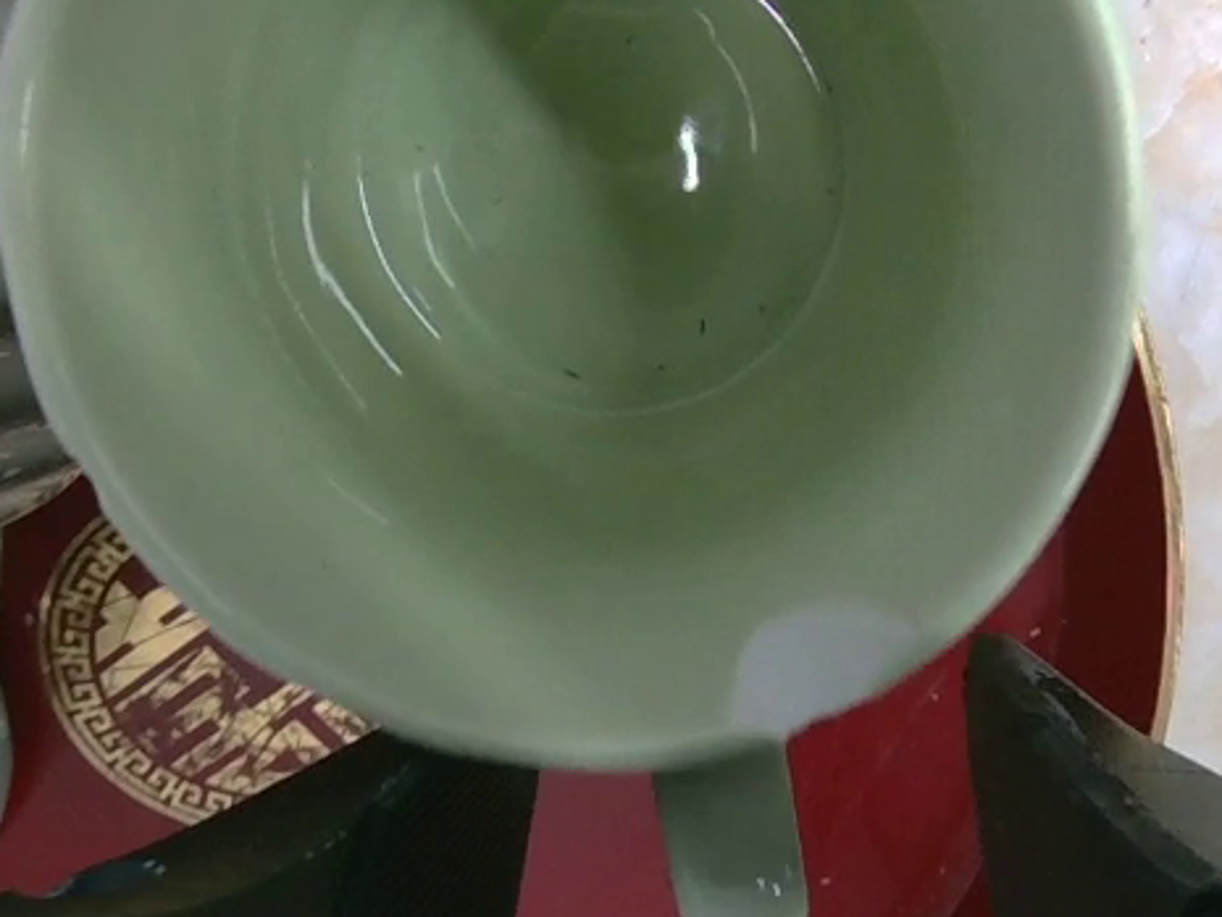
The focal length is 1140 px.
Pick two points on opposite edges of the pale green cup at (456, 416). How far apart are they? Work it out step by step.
True span: about 7.9 cm
Opposite edges: (51, 416), (1107, 416)
Span in the image = 1107 - 51 = 1056 px
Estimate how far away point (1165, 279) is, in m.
0.186
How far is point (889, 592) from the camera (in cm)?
9.7
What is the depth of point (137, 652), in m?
0.189
